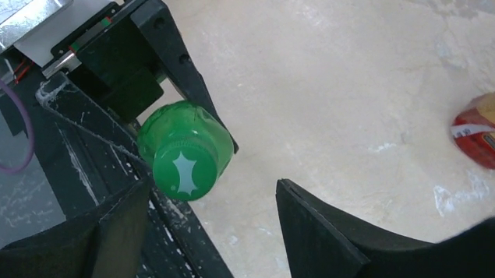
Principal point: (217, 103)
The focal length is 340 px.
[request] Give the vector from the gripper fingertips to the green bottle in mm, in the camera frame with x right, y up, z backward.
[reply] (-12, 20, -6)
